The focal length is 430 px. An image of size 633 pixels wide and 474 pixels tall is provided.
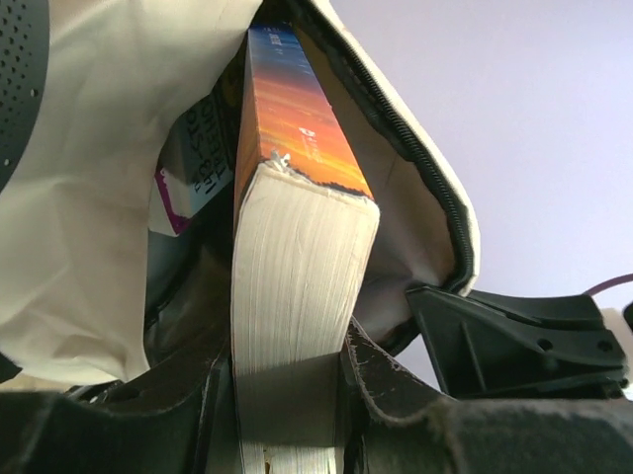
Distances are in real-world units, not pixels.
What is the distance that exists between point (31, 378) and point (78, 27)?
0.246 meters

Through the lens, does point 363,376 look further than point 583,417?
Yes

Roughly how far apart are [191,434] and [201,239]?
1.224ft

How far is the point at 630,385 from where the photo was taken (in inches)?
9.48

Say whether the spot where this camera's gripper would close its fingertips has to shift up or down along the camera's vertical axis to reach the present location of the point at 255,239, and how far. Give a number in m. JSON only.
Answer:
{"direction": "up", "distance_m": 0.025}

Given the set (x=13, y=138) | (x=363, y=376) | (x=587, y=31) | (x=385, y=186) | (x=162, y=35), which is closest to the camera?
(x=363, y=376)

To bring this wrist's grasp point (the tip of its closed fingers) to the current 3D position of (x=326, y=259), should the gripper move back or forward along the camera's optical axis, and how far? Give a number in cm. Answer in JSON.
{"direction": "back", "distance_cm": 6.1}

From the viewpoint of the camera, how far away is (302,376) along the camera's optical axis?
0.099 metres

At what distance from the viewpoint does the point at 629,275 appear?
65.7 cm

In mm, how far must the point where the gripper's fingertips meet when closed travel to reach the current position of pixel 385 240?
111

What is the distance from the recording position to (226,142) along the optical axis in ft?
1.148

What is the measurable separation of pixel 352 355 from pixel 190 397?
0.038 meters

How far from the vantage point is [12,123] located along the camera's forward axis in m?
0.162

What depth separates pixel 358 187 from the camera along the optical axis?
0.287 feet

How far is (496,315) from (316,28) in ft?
0.599

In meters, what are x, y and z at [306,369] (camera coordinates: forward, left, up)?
(0.098, 0.002, -0.031)

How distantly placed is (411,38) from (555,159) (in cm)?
29.2

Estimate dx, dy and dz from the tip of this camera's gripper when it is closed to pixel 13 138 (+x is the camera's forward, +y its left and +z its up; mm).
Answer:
(15, 110, 63)

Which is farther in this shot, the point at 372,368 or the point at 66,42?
the point at 66,42

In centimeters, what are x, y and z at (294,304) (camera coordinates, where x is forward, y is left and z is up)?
(9.1, 0.5, -1.4)

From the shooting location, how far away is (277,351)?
95mm

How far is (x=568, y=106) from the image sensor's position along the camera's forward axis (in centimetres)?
63.7

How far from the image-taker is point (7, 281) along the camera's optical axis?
0.225 meters

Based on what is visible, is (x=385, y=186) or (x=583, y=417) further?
(x=385, y=186)

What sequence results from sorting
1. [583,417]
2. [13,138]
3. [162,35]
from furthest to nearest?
[162,35] > [13,138] > [583,417]

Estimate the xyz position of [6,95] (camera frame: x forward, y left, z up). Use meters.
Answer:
(0.156, 0.114, 0.052)

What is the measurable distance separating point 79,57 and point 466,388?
268mm
